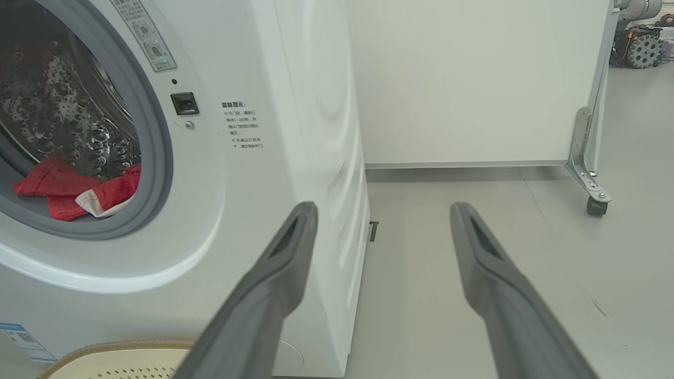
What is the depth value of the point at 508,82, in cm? 83.4 centimeters
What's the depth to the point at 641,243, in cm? 69.2 centimeters
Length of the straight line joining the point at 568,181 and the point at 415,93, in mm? 536 millimeters
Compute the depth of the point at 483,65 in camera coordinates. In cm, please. 82.7 centimeters
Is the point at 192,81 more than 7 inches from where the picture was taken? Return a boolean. True
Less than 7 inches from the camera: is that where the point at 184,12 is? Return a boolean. False
